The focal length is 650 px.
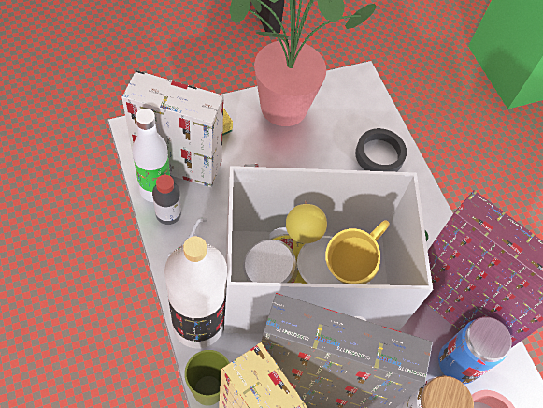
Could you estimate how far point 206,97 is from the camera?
108.8 cm

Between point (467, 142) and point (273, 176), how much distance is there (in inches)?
49.59

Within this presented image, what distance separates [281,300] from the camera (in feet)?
2.702

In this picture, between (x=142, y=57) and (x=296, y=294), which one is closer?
(x=296, y=294)

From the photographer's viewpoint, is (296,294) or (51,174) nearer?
(296,294)

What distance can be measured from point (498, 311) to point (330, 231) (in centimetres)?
33.4

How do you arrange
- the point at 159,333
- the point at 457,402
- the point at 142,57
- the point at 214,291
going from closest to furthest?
1. the point at 214,291
2. the point at 457,402
3. the point at 159,333
4. the point at 142,57

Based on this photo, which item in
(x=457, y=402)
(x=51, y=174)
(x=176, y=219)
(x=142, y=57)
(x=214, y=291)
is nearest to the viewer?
(x=214, y=291)

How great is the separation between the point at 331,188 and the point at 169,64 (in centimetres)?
125.7

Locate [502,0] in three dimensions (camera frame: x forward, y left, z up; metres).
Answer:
(2.069, -0.741, 0.653)

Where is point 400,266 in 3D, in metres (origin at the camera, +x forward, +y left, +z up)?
(1.097, -0.219, -0.105)

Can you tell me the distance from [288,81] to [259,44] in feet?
3.483

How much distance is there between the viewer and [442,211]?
49.85 inches

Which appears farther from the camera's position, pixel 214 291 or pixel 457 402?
pixel 457 402

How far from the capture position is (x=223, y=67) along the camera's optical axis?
2175 mm

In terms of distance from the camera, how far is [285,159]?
1.294 meters

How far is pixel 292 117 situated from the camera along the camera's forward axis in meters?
1.299

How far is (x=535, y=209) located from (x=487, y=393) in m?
1.106

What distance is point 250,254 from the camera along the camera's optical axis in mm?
1031

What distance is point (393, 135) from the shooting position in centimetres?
131.6

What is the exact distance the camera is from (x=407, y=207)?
1.069 meters

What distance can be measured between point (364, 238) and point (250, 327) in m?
0.251

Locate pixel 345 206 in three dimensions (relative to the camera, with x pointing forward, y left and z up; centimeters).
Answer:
(112.6, -12.9, -0.4)
